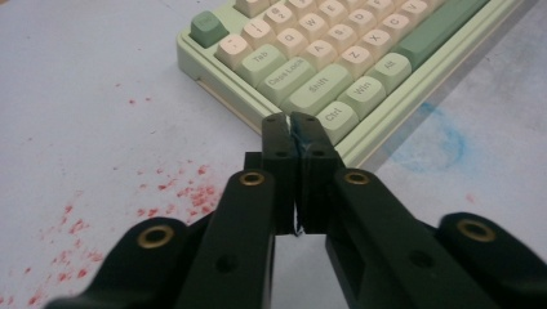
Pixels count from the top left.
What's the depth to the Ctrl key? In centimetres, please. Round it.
approximately 14 cm
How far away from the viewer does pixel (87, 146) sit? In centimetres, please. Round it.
approximately 18 cm
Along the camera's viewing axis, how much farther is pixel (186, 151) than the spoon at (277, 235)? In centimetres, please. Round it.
spoon not found
